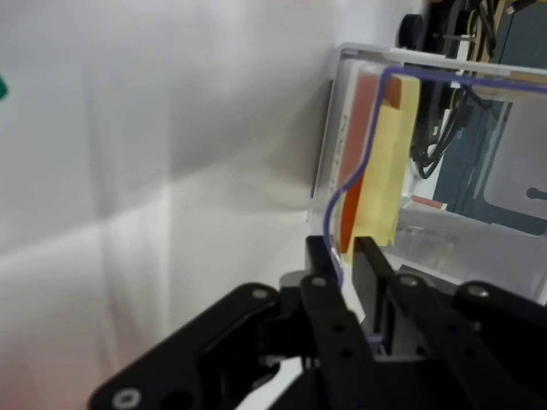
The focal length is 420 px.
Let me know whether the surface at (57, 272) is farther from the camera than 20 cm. No
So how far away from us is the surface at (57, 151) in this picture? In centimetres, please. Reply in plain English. Approximately 12.1 cm.
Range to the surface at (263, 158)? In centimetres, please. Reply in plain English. The camera is 21.7 cm from the surface at (263, 158).
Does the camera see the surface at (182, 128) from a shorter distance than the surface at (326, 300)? No
